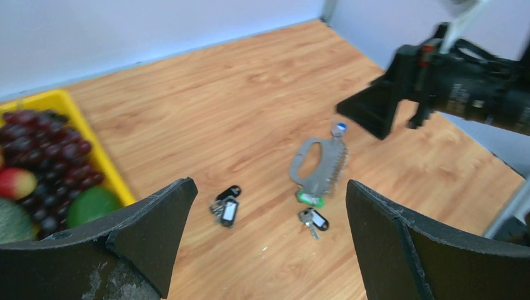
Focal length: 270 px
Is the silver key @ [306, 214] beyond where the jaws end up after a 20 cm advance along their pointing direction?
no
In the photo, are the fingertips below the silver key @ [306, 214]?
No.
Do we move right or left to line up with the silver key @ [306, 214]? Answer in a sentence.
I'd say right.
